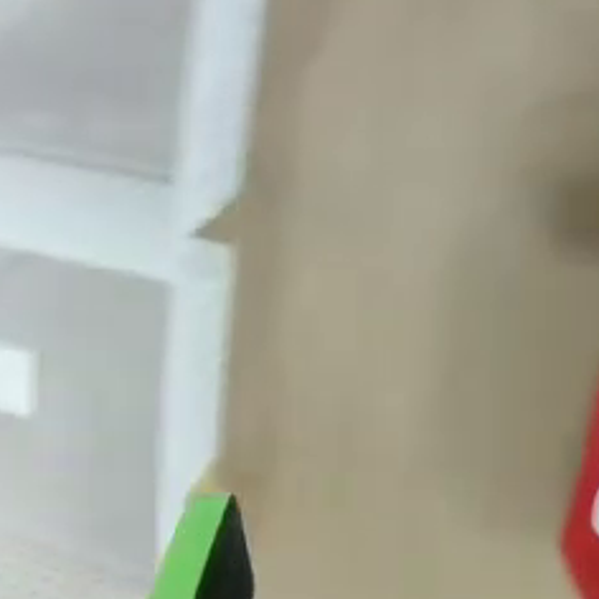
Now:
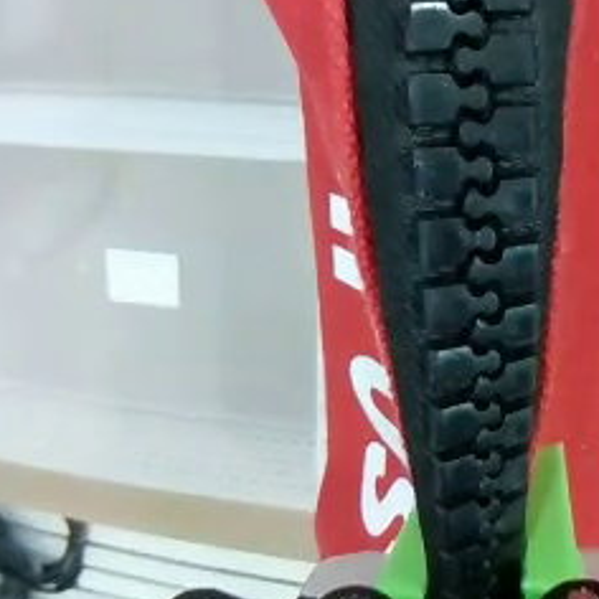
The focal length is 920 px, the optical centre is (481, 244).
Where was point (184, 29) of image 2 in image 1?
[53, 68]
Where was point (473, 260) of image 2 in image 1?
moved
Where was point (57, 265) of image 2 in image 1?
out of view
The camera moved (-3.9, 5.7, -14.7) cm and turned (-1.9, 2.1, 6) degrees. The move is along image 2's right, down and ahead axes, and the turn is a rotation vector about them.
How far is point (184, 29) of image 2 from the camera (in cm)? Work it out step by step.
Match in image 1: (53, 68)
Lens distortion: too large to triangulate
Depth by eye ≈ 51.9 cm
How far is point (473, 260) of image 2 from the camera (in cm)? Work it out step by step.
Match in image 1: it moved, so can't triangulate
Depth by eye ≈ 9.5 cm
